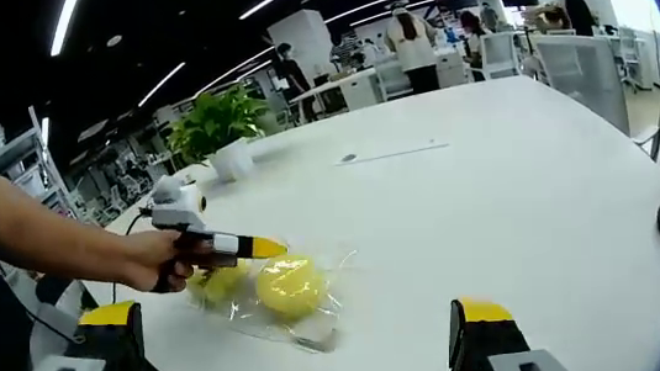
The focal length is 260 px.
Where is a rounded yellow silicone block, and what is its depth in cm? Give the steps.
Location: (290, 282)
Endpoints: (264, 267), (320, 302)
Size in pixels = sqrt((320 - 264)**2 + (302 - 267)**2) = 66 px
Actual size ~ 7.3 cm
Distance = focal length * actual size / size in pixels = 260 * 7.3 / 66 = 28.8 cm
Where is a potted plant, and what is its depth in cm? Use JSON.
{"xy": [214, 131], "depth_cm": 78.4}
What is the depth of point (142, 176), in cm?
520.9
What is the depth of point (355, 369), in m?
0.189
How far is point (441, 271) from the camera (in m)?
0.241
